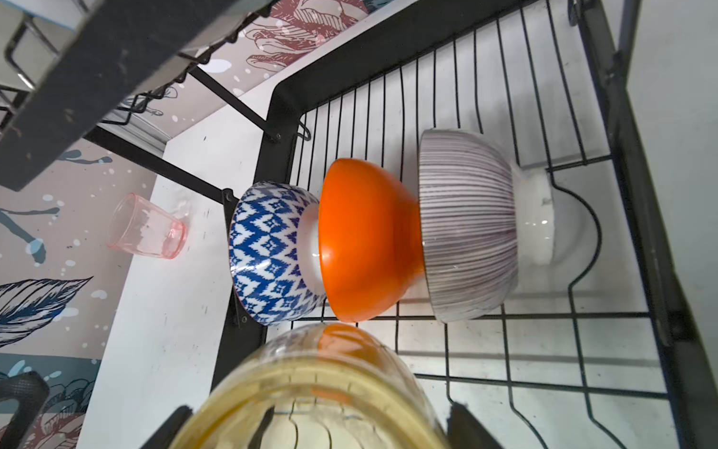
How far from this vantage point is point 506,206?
0.163 m

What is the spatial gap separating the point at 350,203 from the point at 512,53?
19.8cm

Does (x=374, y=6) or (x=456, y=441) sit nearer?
(x=456, y=441)

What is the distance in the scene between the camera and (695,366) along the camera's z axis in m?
0.137

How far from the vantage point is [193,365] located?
0.379 metres

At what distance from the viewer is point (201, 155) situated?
0.570 metres

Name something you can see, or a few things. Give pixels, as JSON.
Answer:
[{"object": "ribbed amber glass tumbler", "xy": [311, 441]}]

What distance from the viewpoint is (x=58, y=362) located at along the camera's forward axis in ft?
1.658

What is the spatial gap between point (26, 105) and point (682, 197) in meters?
0.318

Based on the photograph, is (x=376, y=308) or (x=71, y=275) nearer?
(x=376, y=308)

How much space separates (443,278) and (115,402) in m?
0.551

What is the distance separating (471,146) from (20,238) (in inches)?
28.41

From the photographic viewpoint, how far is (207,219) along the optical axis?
1.586 ft

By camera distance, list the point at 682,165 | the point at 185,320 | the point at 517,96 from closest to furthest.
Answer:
1. the point at 682,165
2. the point at 517,96
3. the point at 185,320

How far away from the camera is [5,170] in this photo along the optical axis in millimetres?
128

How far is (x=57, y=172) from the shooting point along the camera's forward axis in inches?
21.68

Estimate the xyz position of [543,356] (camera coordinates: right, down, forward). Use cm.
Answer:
(11.1, 7.6, 20.8)

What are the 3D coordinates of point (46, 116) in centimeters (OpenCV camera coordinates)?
(-10.6, -3.5, 9.8)
